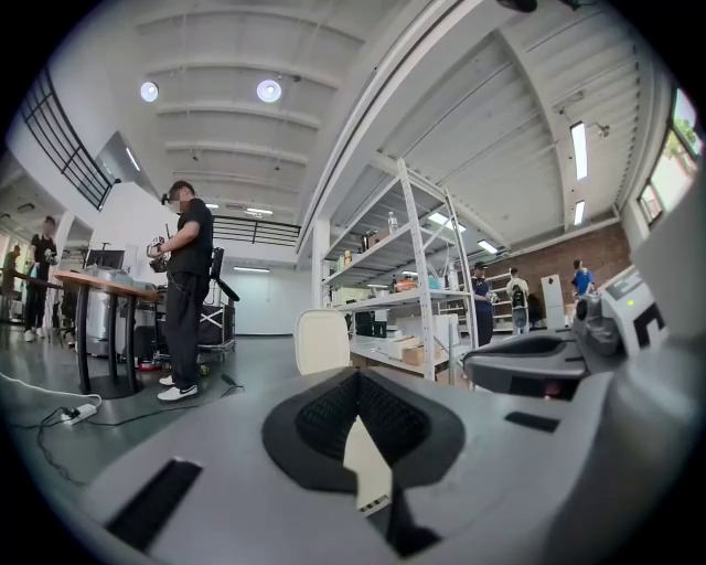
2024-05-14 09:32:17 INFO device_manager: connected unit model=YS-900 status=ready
### Tell me how much more distant the point at <252, 201> is than the point at <490, 161>. Answer in feet.
12.5 ft

### Tell me the distance between the point at <467, 242> and the spot at <321, 341>. Answer in feet.
15.6 ft

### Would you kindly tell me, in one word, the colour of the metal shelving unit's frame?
White

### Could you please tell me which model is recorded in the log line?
The model recorded in the log line is YS-900.

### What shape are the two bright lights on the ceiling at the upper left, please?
They are round.

### Which object lies further away from the lens, the point at <467, 242> or the spot at <321, 341>?
The point at <467, 242>

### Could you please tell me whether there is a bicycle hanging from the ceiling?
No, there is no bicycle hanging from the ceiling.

